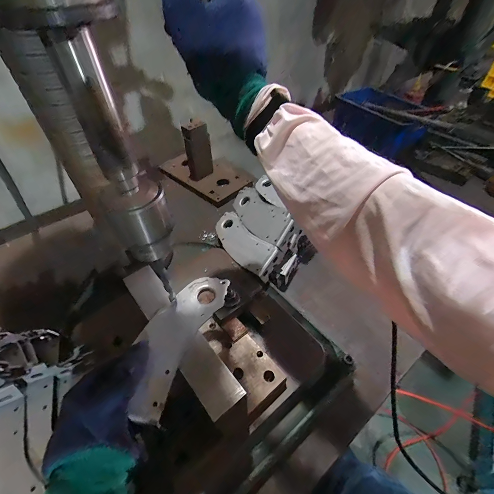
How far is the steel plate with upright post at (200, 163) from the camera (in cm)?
80.9
